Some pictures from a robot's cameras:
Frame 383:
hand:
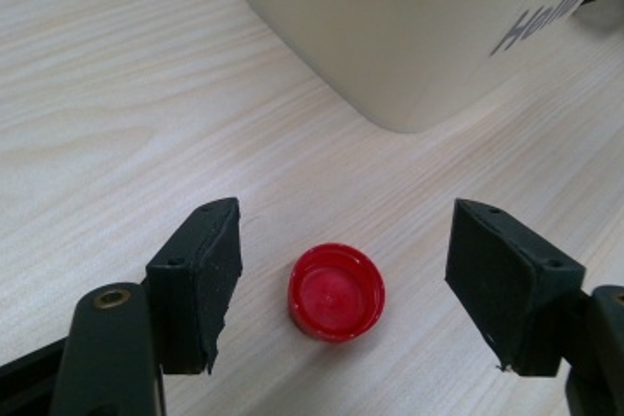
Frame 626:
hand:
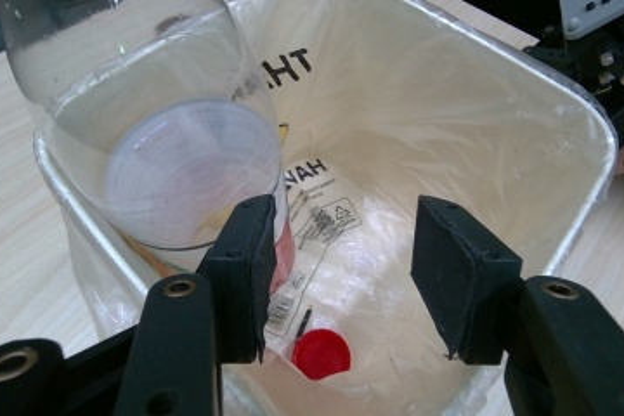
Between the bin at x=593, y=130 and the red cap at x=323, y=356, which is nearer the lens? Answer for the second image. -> The bin is nearer the lens.
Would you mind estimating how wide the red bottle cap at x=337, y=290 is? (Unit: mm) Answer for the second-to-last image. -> Something like 33 mm.
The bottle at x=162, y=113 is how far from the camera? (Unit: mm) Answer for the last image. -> It's 89 mm away.
